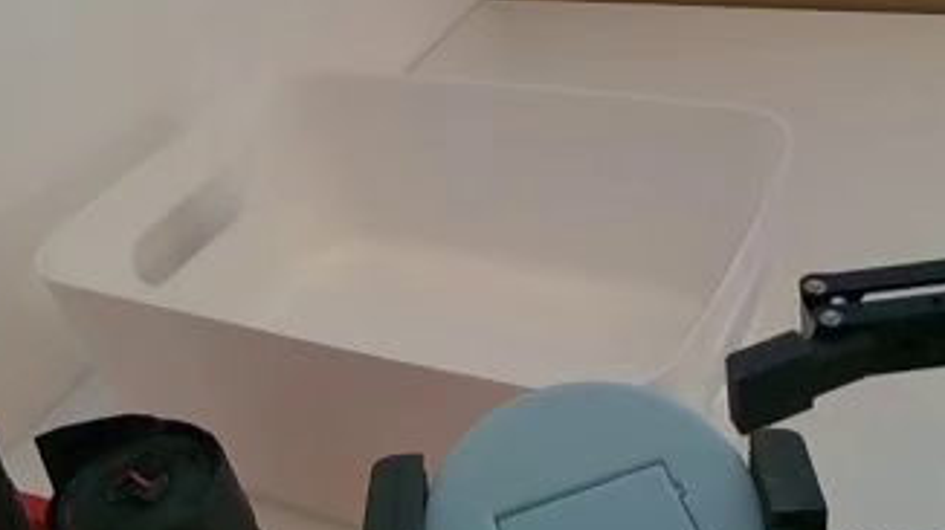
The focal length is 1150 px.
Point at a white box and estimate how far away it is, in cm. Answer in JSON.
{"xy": [337, 282], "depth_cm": 63.0}
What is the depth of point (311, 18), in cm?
75.4
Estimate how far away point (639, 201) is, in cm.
56.2
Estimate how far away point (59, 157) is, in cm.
57.7
